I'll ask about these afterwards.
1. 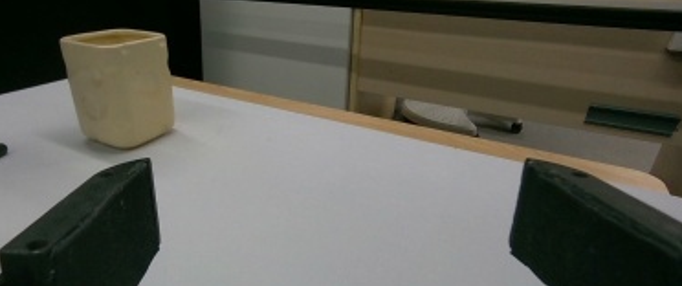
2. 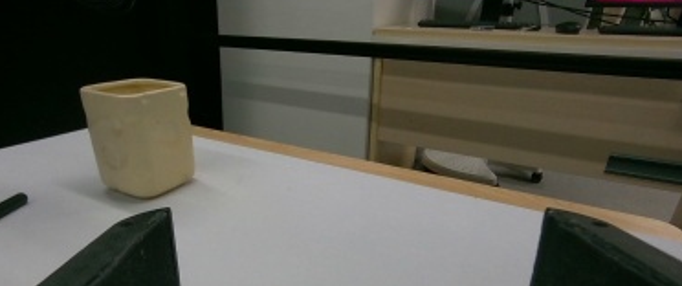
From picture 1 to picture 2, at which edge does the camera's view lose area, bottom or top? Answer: bottom
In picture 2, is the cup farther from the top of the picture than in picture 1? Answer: yes
